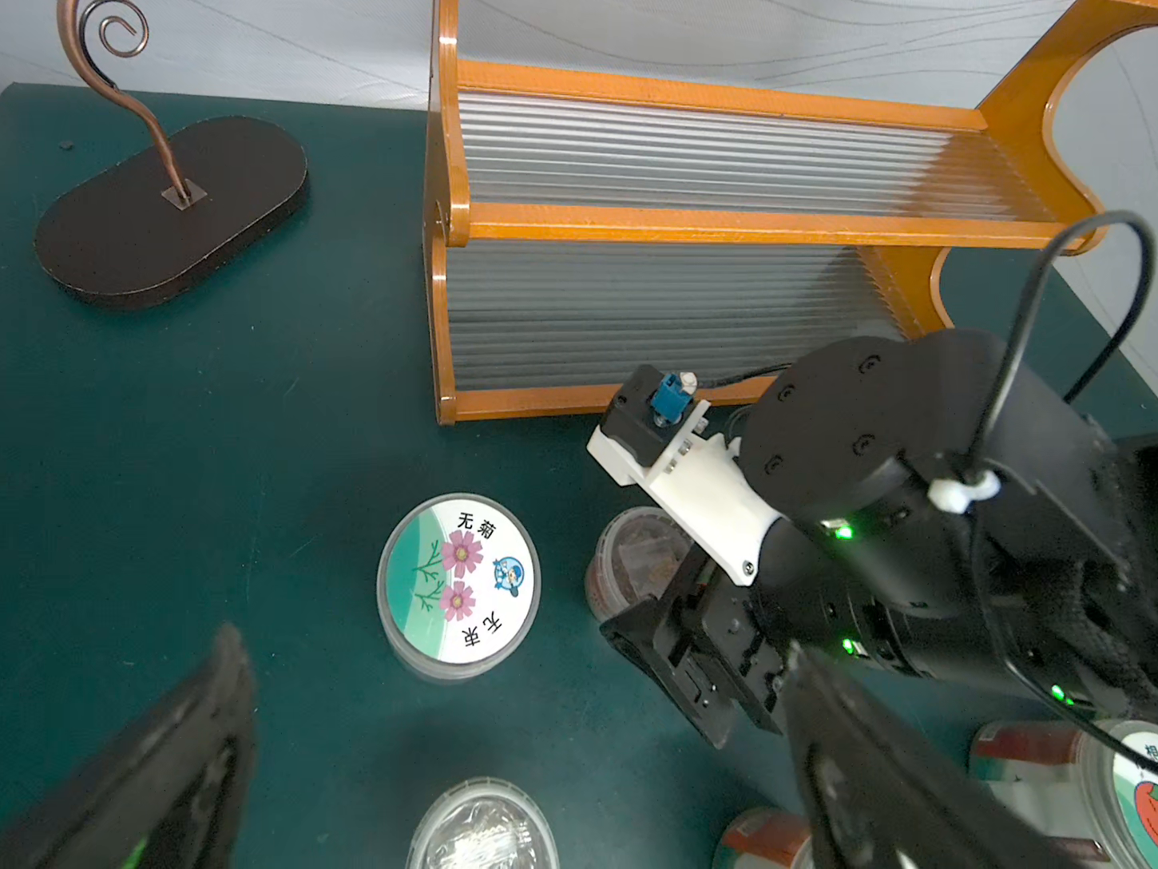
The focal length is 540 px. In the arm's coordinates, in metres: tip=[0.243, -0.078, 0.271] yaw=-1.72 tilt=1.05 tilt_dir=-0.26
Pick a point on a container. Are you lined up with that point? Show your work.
Container: pixel (634, 561)
Going straight down, the gripper lands at: (436, 720)
Error right in the picture ≈ 0.108 m
Error up in the picture ≈ 0.076 m
Picture right, in the arm's axes = (cos(yaw), sin(yaw)) = (cos(-1.72), sin(-1.72)) = (-0.149, -0.989)
Picture up, in the arm's axes = (-sin(yaw), cos(yaw)) = (0.989, -0.149)
Move = error right × picture right + error up × picture up = 0.108 × (-0.149, -0.989) + 0.076 × (0.989, -0.149) = (0.059, -0.118) m
Target = tip + move = (0.243, -0.078) + (0.059, -0.118) = (0.302, -0.196) m
Distance to move = √(0.059² + (-0.118)²) = 0.132 m
Lined up (within 0.02 m)? 0.132 ≥ 0.02, so no
